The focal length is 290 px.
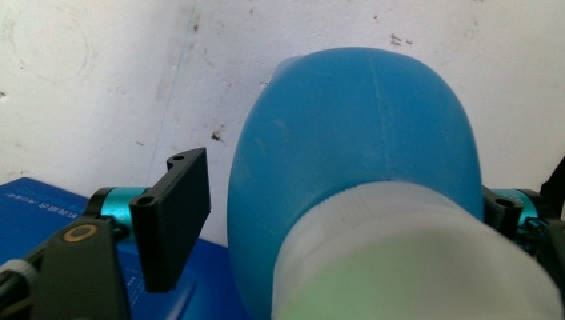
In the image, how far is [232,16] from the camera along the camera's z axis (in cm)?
19.4

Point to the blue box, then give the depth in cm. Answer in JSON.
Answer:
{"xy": [25, 200], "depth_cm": 20.1}

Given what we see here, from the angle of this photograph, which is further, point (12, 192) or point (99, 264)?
point (12, 192)

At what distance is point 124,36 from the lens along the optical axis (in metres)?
0.20

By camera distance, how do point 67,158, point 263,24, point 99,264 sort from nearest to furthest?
point 99,264
point 263,24
point 67,158

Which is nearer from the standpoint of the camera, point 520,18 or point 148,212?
point 148,212

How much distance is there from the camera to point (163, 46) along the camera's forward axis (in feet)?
0.65

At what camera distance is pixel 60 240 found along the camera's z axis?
6.8cm

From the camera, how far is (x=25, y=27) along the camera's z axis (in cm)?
19.5

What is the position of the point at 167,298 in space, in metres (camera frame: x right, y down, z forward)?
(-0.070, 0.084, 0.175)

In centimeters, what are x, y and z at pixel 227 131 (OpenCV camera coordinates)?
(-4.1, -2.2, 21.7)

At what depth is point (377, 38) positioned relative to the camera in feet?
0.65

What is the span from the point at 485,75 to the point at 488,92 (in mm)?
13

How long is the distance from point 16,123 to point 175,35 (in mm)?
138

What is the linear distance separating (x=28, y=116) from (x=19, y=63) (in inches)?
1.47

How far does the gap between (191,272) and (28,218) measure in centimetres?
11.1

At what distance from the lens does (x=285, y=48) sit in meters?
0.20

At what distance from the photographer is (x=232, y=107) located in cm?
21.1
